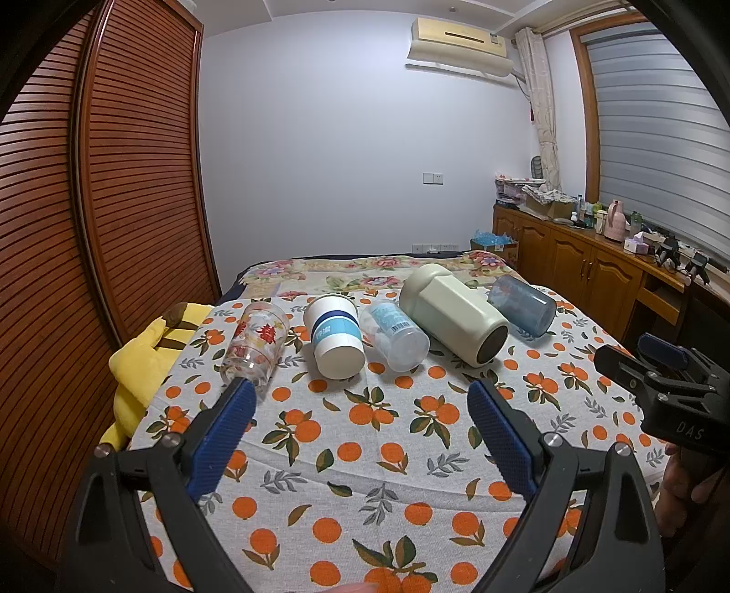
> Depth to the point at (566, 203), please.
The depth is 1459 mm.
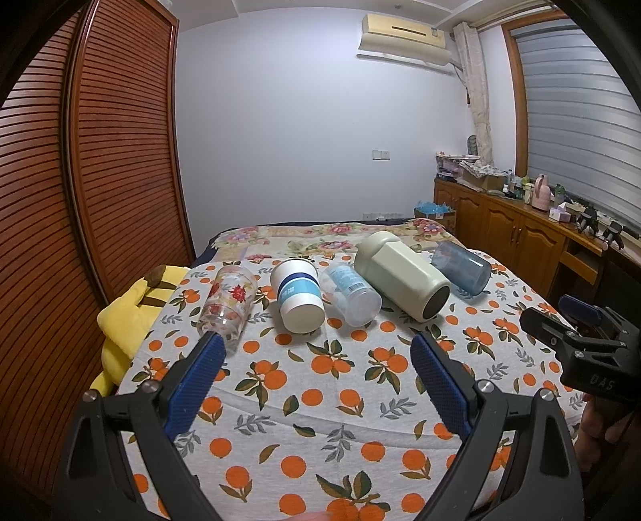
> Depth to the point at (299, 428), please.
The depth is 186 mm.
